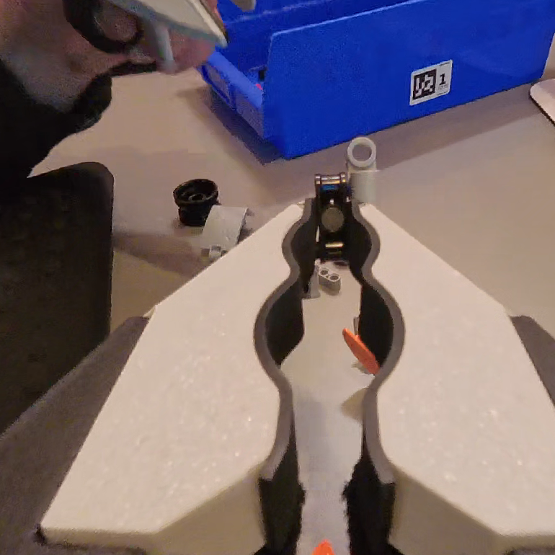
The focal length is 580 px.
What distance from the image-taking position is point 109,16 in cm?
25.9

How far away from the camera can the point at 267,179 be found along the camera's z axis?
0.44 meters

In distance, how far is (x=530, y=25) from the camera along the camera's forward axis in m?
0.47

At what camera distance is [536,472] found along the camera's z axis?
0.223 ft

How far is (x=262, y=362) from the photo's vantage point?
3.39 inches

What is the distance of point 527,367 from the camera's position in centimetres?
8.2

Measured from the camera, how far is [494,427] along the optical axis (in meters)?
0.07
